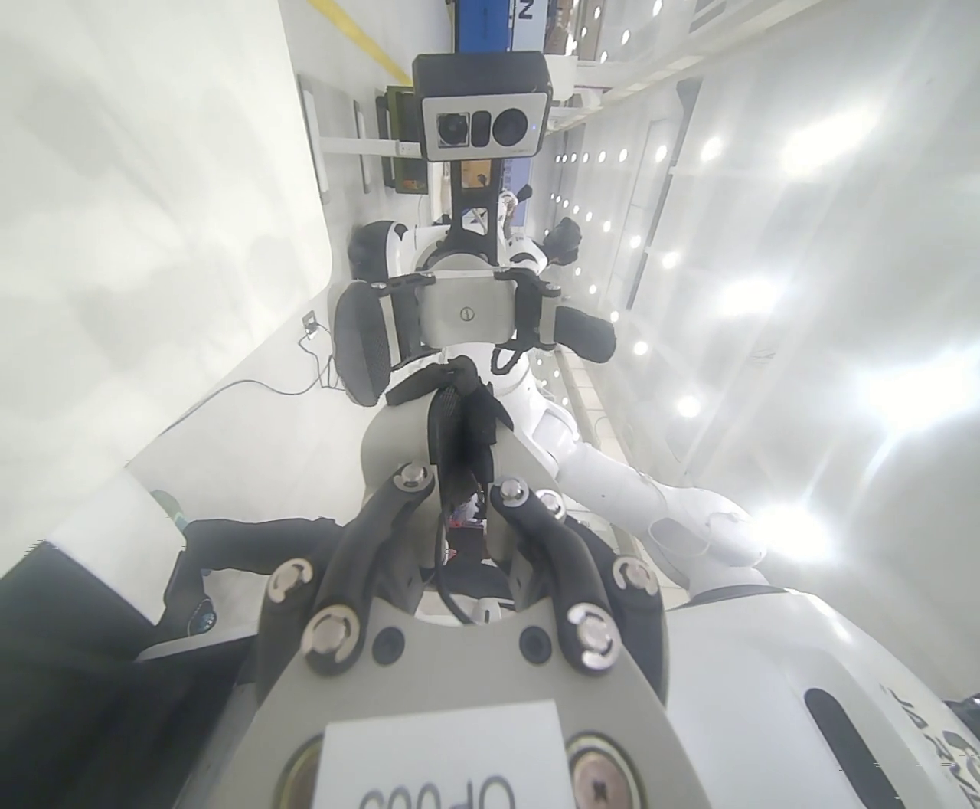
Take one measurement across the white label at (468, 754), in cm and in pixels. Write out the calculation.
Real span ≈ 3.3 cm
Edges: (321, 754), (565, 754)
Span in the image = 565 − 321 = 244 px
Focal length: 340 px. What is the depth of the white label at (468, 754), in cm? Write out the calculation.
Depth = focal length × real span / span in the image = 340 × 3.3 / 244 = 4.6 cm
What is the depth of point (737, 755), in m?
0.26
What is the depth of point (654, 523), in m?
0.50
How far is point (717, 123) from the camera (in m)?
4.41
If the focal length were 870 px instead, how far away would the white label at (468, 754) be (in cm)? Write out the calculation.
Depth = focal length × real span / span in the image = 870 × 3.3 / 244 = 11.8 cm
